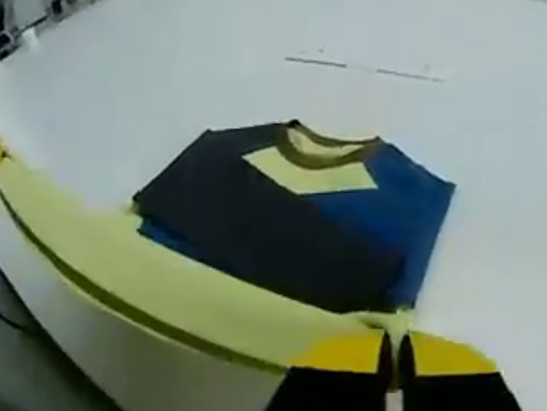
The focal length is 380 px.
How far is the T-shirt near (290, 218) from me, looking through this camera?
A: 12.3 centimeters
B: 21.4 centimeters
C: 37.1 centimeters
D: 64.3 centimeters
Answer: C: 37.1 centimeters
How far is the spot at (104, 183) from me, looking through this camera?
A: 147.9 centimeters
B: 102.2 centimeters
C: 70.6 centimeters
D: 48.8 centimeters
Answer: D: 48.8 centimeters
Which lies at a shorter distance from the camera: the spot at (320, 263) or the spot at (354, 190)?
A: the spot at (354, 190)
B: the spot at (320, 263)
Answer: B: the spot at (320, 263)
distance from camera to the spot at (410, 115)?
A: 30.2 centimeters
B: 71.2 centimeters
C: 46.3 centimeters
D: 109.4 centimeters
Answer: C: 46.3 centimeters
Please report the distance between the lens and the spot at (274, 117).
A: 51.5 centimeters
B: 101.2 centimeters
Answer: A: 51.5 centimeters
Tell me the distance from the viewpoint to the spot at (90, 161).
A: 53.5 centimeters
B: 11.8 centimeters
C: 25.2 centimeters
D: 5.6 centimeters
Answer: A: 53.5 centimeters
